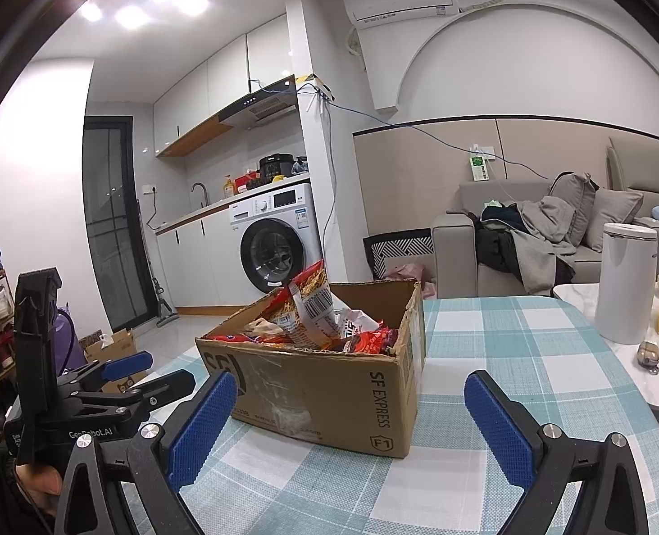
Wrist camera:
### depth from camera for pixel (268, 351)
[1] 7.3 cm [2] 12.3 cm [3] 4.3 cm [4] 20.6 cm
[4]

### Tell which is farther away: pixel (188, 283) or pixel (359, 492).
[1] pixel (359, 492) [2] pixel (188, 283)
[2]

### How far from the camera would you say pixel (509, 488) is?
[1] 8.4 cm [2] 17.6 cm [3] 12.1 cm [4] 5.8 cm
[3]

